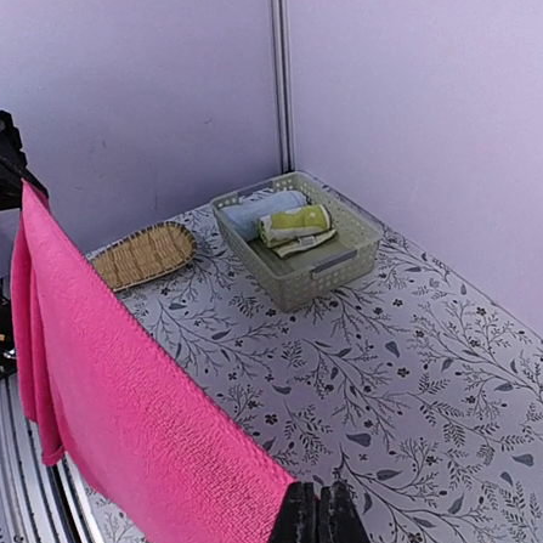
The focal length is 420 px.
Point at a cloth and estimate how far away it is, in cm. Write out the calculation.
Pixel: (244, 215)
Endpoints: (232, 225), (306, 199)
Span in the image = √((306 − 232)² + (225 − 199)²) = 78 px
Physical span ≈ 16.0 cm
Depth = focal length × physical span / span in the image = 420 × 16.0 / 78 = 86.2 cm
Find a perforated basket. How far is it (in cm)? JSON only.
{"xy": [295, 280], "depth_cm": 63.8}
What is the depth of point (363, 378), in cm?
58.1
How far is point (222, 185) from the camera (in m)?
1.013
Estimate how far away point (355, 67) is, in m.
0.722
